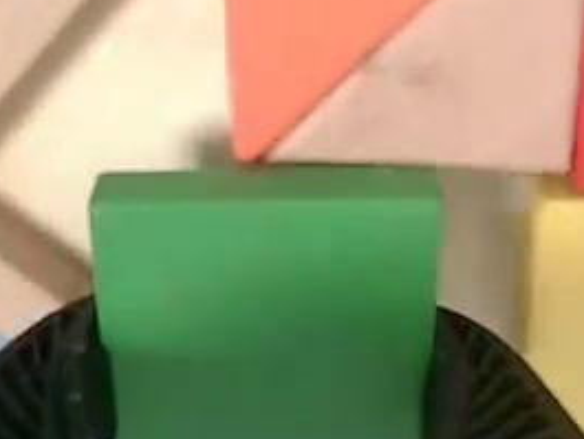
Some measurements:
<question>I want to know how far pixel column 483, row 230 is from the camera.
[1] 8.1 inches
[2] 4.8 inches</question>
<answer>2</answer>
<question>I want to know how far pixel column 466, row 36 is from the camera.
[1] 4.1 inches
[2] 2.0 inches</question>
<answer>1</answer>
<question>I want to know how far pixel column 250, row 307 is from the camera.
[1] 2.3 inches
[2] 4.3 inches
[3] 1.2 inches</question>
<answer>2</answer>
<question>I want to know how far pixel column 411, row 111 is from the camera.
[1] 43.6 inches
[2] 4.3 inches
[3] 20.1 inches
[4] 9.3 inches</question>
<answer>2</answer>
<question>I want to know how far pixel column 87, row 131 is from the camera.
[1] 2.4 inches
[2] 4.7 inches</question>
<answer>2</answer>
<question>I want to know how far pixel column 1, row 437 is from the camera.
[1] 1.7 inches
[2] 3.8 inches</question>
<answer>2</answer>
